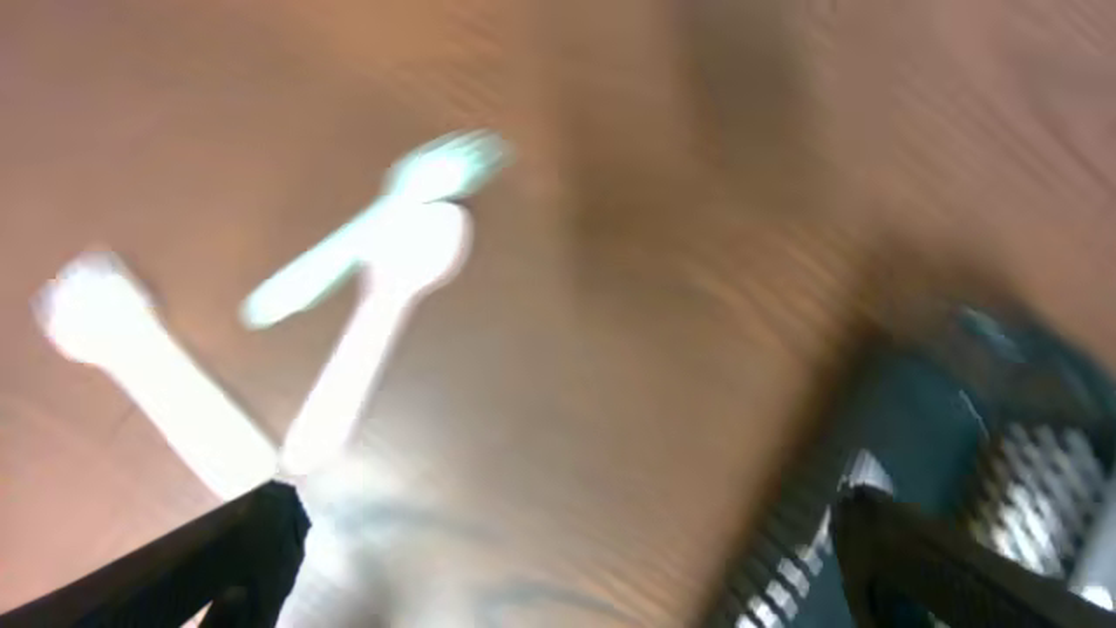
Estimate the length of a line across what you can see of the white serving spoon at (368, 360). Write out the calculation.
Physical span ≈ 15.7 cm
Edges: (330, 457), (432, 203)
Apparent span = √((432 − 330)² + (457 − 203)²) = 274 px
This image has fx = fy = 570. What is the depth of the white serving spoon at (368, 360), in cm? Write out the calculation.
Depth = focal length × physical span / apparent span = 570 × 15.7 / 274 = 32.7 cm
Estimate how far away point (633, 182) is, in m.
0.342
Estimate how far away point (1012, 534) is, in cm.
31.1
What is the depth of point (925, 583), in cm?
7.3
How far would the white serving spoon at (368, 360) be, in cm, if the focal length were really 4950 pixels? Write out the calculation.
Depth = focal length × physical span / apparent span = 4950 × 15.7 / 274 = 283.6 cm
